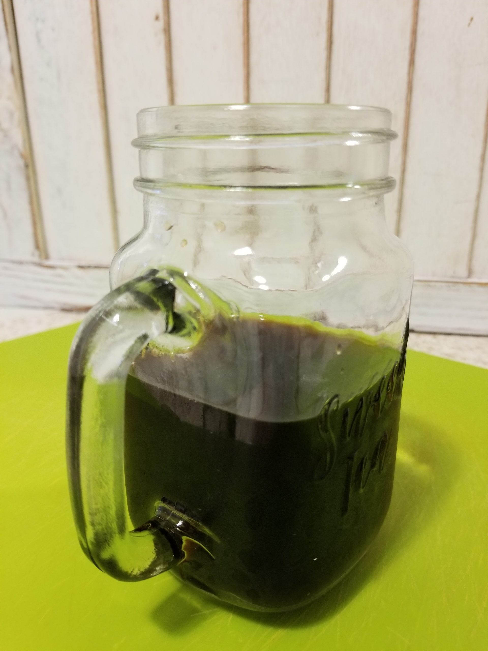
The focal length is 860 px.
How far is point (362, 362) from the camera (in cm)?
23.9
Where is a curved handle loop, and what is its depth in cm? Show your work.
Position in the image: (105, 420)
Endpoints: (108, 571), (134, 280)
Size in the image = √((134 − 108)² + (571 − 280)²) = 292 px
Physical size ≈ 7.1 cm
Depth = focal length × physical size / size in the image = 860 × 7.1 / 292 = 20.9 cm
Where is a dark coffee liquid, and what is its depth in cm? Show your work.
Position in the image: (267, 456)
Endpoints: (234, 601), (299, 323)
Size in the image = √((299 − 234)² + (601 − 323)²) = 285 px
Physical size ≈ 7.6 cm
Depth = focal length × physical size / size in the image = 860 × 7.6 / 285 = 22.9 cm
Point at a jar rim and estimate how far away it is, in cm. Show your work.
Position in the image: (259, 123)
Endpoints: (138, 125), (390, 119)
Size in the image = √((390 − 138)² + (125 − 119)²) = 252 px
Physical size ≈ 6.7 cm
Depth = focal length × physical size / size in the image = 860 × 6.7 / 252 = 22.9 cm
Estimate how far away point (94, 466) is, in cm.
21.1
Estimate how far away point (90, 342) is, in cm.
20.4
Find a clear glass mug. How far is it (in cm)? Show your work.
Position in the image: (243, 355)
Endpoints: (208, 589), (290, 105)
Size in the image = √((290 − 208)² + (589 − 105)²) = 491 px
Physical size ≈ 13.1 cm
Depth = focal length × physical size / size in the image = 860 × 13.1 / 491 = 22.9 cm
